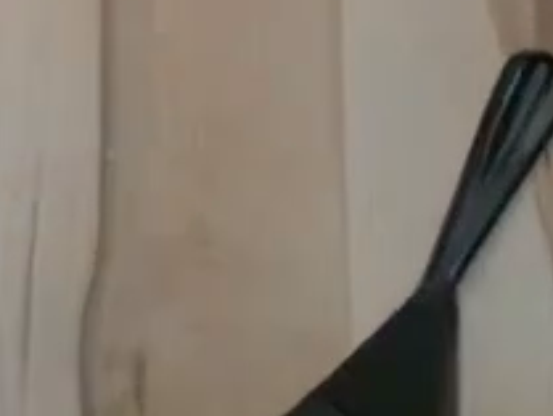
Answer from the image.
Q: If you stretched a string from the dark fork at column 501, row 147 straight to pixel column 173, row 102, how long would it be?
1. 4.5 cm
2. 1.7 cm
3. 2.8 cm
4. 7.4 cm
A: 4
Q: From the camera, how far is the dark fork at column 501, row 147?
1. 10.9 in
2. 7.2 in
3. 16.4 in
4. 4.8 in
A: 2
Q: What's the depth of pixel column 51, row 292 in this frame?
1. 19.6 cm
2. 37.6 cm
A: 1
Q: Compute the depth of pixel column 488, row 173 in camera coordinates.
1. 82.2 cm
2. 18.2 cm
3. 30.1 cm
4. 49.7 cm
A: 2
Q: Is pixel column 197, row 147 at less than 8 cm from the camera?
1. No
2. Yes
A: 1
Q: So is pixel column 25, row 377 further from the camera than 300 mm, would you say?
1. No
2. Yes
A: 1
